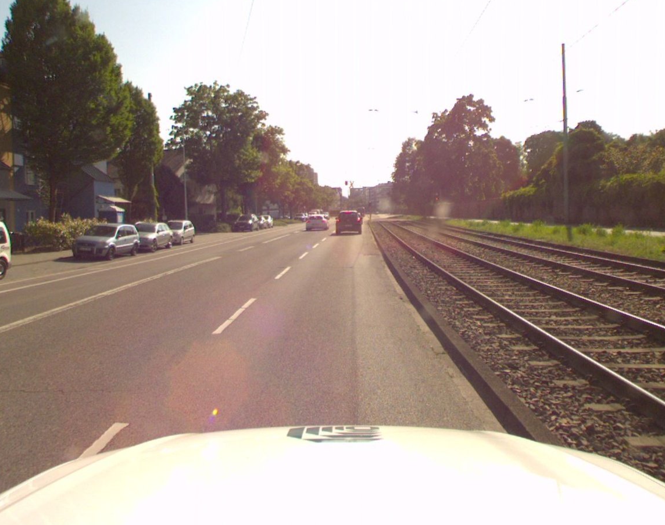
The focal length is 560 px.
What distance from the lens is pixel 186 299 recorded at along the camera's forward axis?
1029cm

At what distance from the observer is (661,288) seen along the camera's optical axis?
9.61m

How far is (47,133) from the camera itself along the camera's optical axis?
2730 centimetres

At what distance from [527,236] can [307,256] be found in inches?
415

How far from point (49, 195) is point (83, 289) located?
20.6 metres

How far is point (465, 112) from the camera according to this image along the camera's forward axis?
7353cm

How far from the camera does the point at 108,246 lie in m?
24.2

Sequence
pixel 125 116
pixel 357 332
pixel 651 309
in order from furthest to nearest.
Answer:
pixel 125 116 > pixel 651 309 > pixel 357 332

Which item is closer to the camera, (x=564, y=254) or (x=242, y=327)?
(x=242, y=327)

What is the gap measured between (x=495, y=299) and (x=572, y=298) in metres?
1.24

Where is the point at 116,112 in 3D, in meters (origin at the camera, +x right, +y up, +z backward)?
(-11.75, 8.07, -29.77)

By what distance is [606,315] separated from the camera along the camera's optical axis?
8.20 m

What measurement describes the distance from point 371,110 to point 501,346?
736 inches

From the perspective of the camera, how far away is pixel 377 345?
664cm

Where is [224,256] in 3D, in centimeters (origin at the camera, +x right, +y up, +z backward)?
(-401, 26, -2078)

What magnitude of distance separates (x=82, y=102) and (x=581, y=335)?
27.1 meters

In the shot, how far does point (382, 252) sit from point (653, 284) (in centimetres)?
1201

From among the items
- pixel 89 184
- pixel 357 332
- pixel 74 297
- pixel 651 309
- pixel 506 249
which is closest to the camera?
pixel 357 332

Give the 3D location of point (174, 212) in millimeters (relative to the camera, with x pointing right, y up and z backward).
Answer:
(-14561, 4562, -51417)

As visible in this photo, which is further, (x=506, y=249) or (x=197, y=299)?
(x=506, y=249)

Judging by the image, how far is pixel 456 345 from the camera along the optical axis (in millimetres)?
6303

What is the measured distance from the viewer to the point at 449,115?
7533cm

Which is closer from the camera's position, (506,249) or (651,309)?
(651,309)
